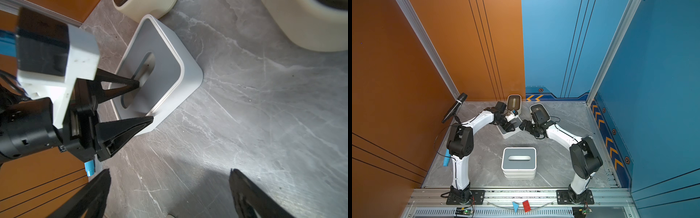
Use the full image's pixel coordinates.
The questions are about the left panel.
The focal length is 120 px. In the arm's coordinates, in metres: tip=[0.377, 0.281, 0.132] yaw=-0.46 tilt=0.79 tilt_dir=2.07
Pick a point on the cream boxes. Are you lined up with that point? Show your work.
Cream boxes: at (310, 28)
Where the gripper would land if lowered straight down: (220, 140)
Error right in the image ≈ 0.080 m
Error up in the image ≈ 0.107 m
Image right, in the arm's axes = (cos(yaw), sin(yaw)) = (cos(-0.46), sin(-0.46)) = (0.896, -0.444)
Image up, in the arm's axes = (-sin(yaw), cos(yaw)) = (0.444, 0.896)
Move = error right × image right + error up × image up = 0.080 × (0.896, -0.444) + 0.107 × (0.444, 0.896) = (0.119, 0.060) m
New position = tip + move = (0.377, 0.281) + (0.119, 0.060) = (0.496, 0.341) m
Distance to move = √(0.119² + 0.060²) = 0.133 m
Lined up (within 0.02 m)? 0.133 ≥ 0.02, so no
